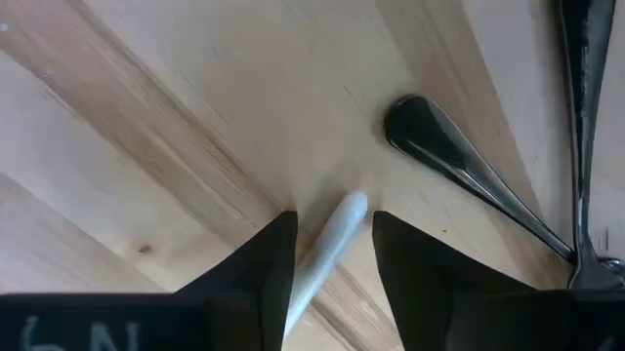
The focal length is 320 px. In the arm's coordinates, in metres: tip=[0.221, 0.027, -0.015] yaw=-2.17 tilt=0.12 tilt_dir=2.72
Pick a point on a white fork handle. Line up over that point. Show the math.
White fork handle: at (327, 248)
Spot straight below the gripper: (343, 229)
Offset right in the picture ≈ -0.006 m
Offset up in the picture ≈ -0.003 m
Picture right, in the arm's axes = (cos(yaw), sin(yaw)) = (cos(-2.17), sin(-2.17)) = (-0.564, -0.826)
Picture up, in the arm's axes = (-sin(yaw), cos(yaw)) = (0.826, -0.564)
Move = offset right · picture right + offset up · picture up = -0.006 · (-0.564, -0.826) + (-0.003) · (0.826, -0.564) = (0.001, 0.007) m
New position = tip + move = (0.221, 0.027) + (0.001, 0.007) = (0.222, 0.034) m
Length of the move = √(0.001² + 0.007²) = 0.007 m
Already lined up (within 0.02 m)? 0.007 < 0.02, so yes
